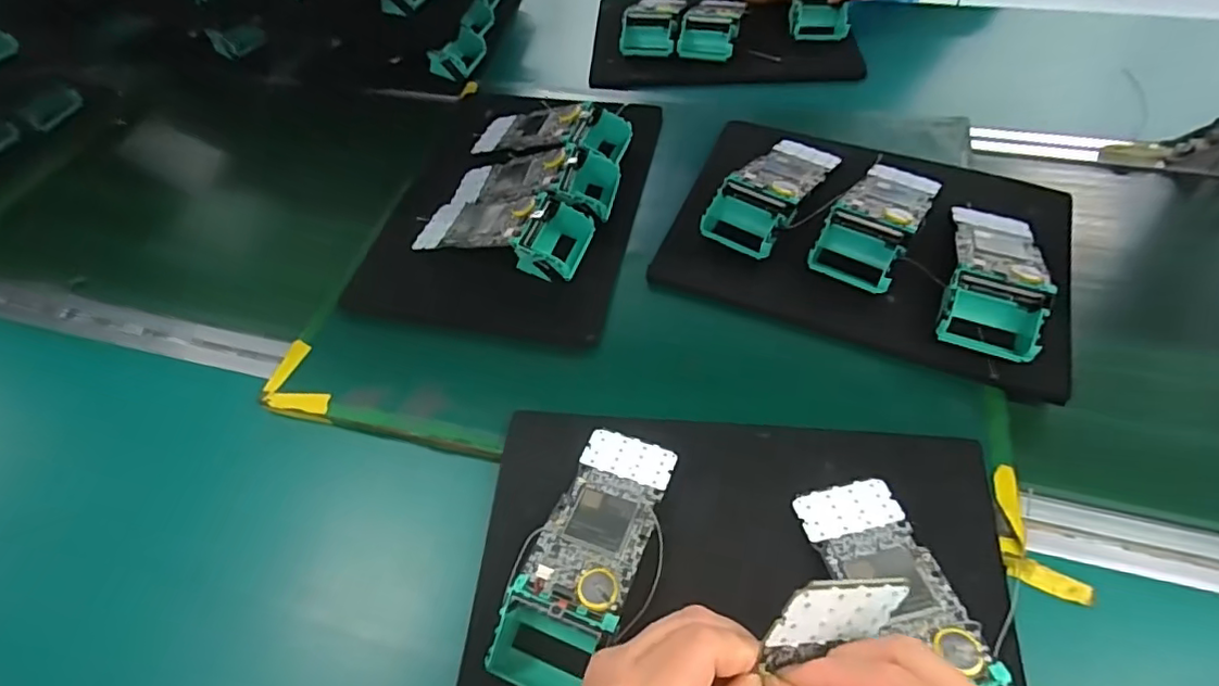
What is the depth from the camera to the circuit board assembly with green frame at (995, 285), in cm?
50.5
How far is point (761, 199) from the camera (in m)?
0.56
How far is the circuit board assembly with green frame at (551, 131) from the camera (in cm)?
66.7
